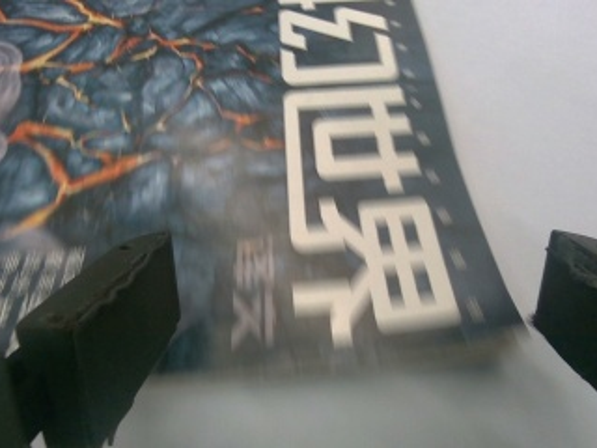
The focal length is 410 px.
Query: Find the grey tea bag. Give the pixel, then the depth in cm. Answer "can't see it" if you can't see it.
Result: can't see it
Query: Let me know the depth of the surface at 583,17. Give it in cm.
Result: 15.8 cm.
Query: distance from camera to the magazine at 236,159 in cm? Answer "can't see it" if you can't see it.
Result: 13.3 cm.
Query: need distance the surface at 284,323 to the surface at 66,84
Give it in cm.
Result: 11.3 cm.
